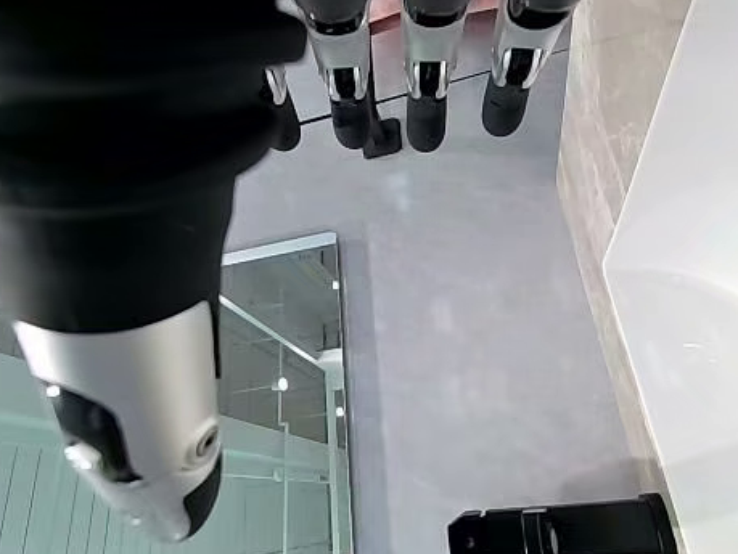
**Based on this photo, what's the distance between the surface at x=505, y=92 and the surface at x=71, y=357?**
approximately 150 millimeters

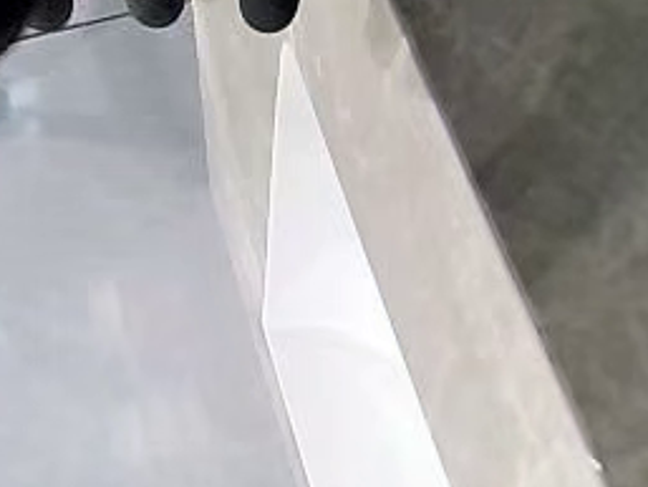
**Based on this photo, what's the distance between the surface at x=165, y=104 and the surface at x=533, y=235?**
approximately 698 millimeters

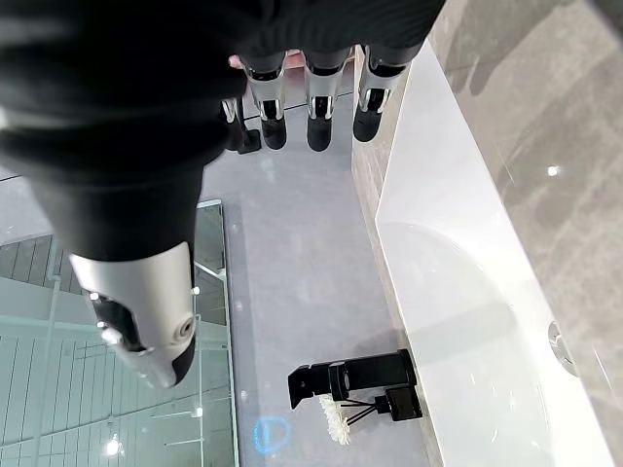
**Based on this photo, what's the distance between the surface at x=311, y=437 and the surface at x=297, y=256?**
approximately 341 millimeters

